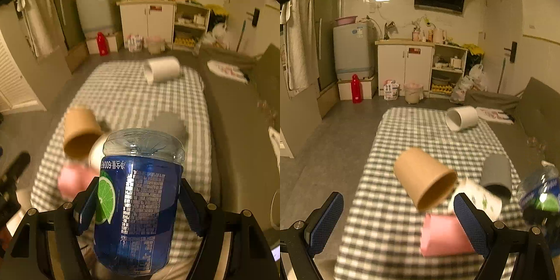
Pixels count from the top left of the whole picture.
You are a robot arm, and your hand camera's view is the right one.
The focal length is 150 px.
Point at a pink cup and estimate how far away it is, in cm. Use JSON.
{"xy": [442, 237], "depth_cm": 16.2}
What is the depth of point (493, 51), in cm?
134.2
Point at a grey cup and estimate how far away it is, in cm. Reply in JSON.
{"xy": [497, 176], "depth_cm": 22.7}
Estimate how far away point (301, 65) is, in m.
0.87
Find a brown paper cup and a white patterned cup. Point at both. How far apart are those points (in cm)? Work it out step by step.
Brown paper cup: at (423, 178), depth ≈ 21.1 cm
White patterned cup: at (481, 200), depth ≈ 19.9 cm
Offset in the image plane ≈ 10.1 cm
Depth offset = 21.1 - 19.9 = 1.2 cm
Straight-line distance = √(offset in the image plane² + depth offset²) = √(10.1² + 1.2²) = 10.2 cm
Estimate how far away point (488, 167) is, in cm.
25.3
